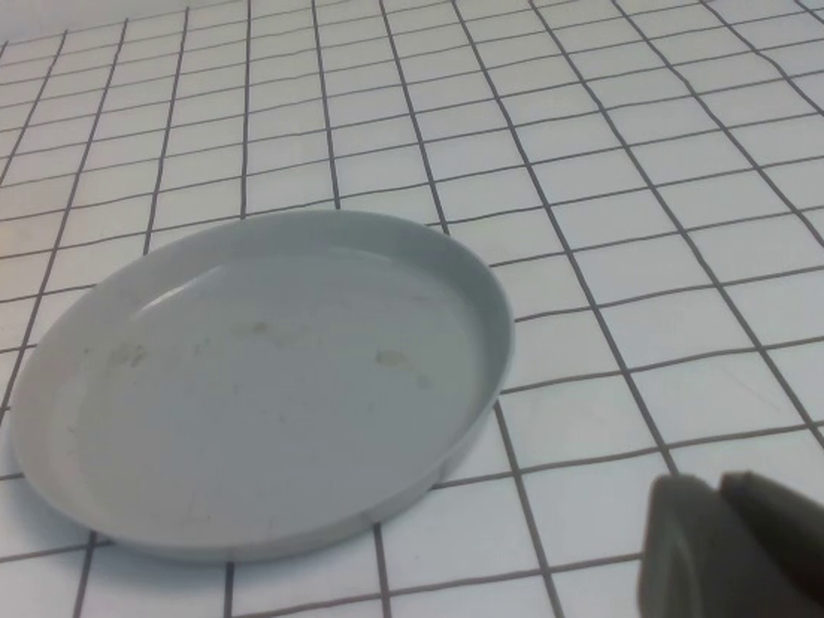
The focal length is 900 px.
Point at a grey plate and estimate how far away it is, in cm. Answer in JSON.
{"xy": [266, 387], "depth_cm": 37.0}
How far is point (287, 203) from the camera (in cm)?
49.1
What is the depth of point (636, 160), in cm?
46.3
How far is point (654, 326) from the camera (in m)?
0.362
